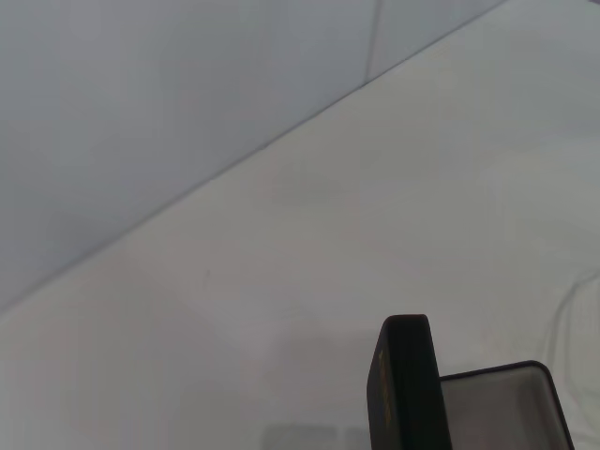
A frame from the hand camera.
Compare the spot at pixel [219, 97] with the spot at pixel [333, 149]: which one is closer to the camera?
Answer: spot at pixel [219, 97]
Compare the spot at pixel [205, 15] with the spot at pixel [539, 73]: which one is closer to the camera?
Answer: spot at pixel [205, 15]
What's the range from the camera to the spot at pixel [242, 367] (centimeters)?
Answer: 33.5
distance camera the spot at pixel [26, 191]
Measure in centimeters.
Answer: 32.6
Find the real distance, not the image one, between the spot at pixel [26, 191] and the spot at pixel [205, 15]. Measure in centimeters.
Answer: 14.9
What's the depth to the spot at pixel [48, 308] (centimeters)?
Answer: 35.6
